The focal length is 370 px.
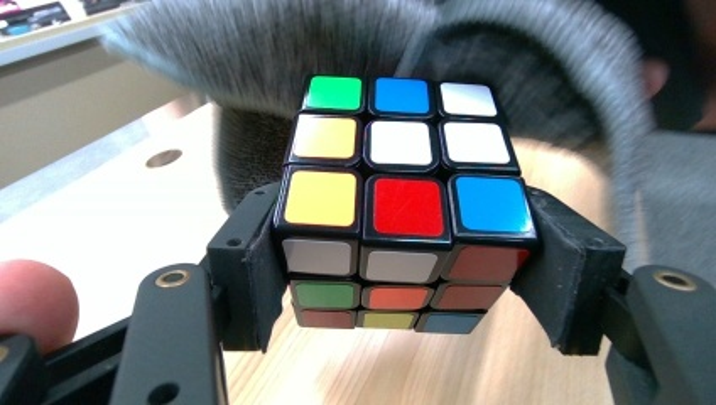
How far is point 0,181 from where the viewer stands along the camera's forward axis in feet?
3.954

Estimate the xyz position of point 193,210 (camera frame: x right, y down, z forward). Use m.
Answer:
(-0.165, 0.007, 0.367)

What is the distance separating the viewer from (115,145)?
1.497 metres

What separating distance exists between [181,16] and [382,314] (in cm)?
11.9

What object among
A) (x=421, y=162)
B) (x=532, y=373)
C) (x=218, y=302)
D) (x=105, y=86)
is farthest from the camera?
(x=105, y=86)

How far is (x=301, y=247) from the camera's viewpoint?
3.30 inches

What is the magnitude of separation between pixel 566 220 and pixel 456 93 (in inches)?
2.33

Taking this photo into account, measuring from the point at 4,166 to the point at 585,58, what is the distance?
1651 mm

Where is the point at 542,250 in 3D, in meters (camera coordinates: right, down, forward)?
(0.042, 0.011, 0.083)

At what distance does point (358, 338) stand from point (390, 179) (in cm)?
16.2

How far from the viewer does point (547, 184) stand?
31.3cm

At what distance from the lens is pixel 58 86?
1288mm

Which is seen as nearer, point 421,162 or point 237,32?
point 421,162

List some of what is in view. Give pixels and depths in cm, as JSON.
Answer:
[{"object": "cloth", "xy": [279, 51], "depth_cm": 12.9}]

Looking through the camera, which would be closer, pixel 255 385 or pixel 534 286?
pixel 534 286

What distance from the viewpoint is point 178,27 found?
4.88 inches

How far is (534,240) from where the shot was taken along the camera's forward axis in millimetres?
82

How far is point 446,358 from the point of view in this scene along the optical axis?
0.676ft
